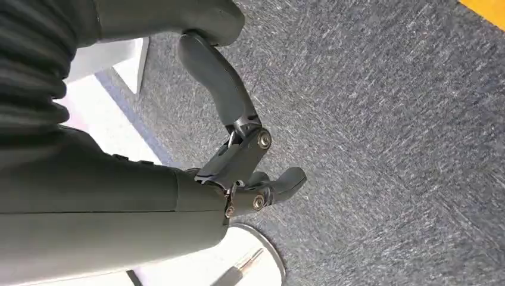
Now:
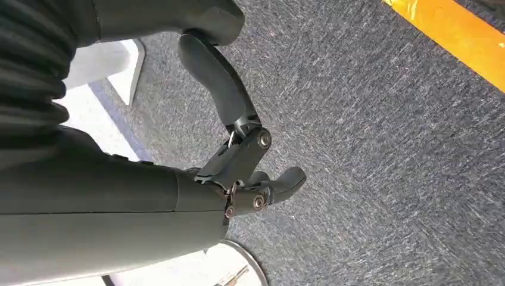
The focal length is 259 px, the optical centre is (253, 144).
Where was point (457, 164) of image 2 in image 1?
[480, 133]
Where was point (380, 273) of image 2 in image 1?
[398, 250]
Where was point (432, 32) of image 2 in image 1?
out of view
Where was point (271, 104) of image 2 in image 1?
[281, 82]
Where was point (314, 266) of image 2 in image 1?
[330, 246]
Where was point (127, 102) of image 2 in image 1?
[134, 91]
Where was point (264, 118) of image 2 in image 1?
[274, 97]
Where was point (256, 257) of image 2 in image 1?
[271, 239]
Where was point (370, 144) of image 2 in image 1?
[386, 117]
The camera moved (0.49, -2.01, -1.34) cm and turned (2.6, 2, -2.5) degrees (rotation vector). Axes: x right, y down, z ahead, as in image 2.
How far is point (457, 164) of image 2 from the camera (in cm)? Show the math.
Same point in image 1: (480, 133)
Lens distortion: small
Without the rotation = (480, 133) rotated by (-2.6, -2, 2.5) degrees = (464, 154)
Parallax in y = 154 - 164 = -10 px
Pixels from centre = 154 - 144 = 10 px
Depth = (focal length · move down - pixels from centre · move ahead) / parallax = (259 · (-2.01) - 10 · (-1.34)) / (-10) = (-520.59 - (-13.4)) / (-10) = -507.19 / (-10) = 50.7 cm
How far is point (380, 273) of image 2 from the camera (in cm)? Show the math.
Same point in image 1: (398, 250)
Lens distortion: small
Without the rotation = (398, 250) rotated by (-2.6, -2, 2.5) degrees = (384, 268)
Parallax in y = 268 - 273 = -5 px, too small to triangulate
Depth ≈ 66.6 cm
